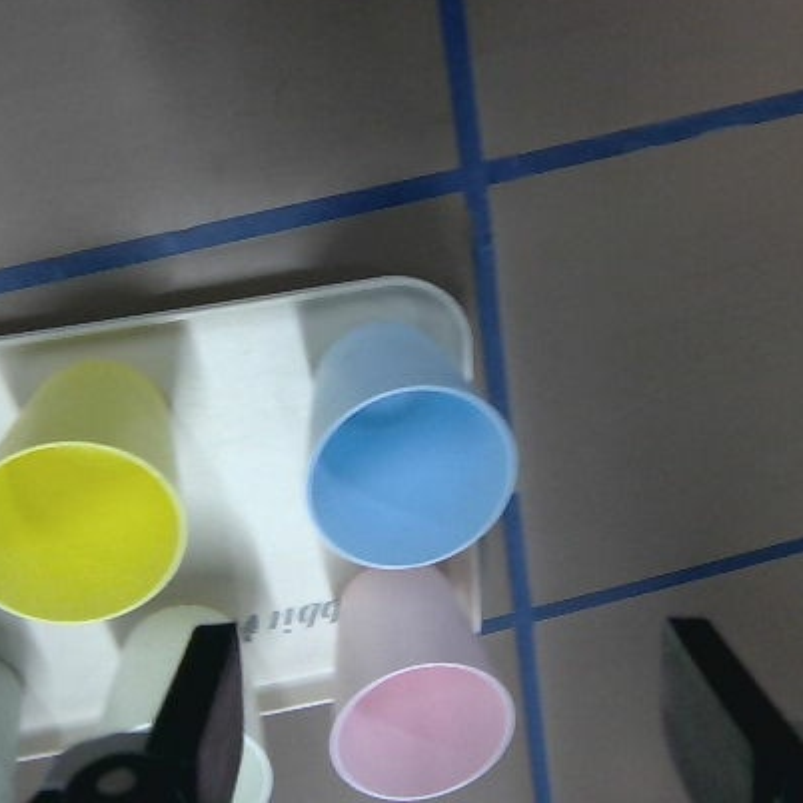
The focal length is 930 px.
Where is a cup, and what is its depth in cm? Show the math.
Position in the image: (72, 522)
Edges: (19, 614), (160, 394)
Size in the image = sqrt((160 - 19)^2 + (614 - 394)^2) = 261 px
True size: about 9.8 cm
Distance = focal length * true size / size in the image = 930 * 9.8 / 261 = 34.9 cm
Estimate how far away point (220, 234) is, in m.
0.366
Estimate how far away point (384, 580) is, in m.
0.429
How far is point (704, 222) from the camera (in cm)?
40.1
